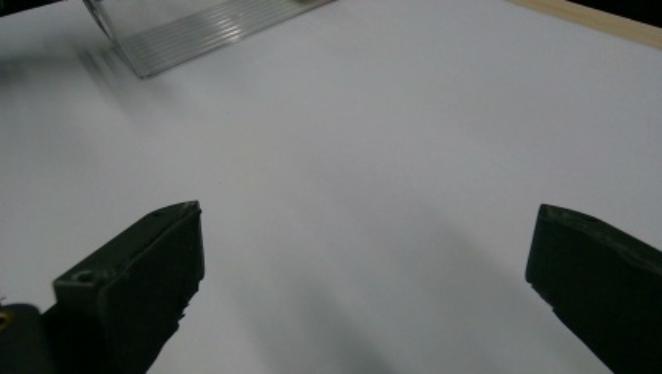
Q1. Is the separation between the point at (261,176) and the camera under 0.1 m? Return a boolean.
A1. False

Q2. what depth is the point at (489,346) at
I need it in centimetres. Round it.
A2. 16 cm.

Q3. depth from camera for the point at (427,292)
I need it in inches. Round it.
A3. 7 in.

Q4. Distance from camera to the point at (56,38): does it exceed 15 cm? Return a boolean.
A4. True

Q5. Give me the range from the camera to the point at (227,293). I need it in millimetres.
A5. 181 mm.

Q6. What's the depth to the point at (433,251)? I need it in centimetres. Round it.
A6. 19 cm.

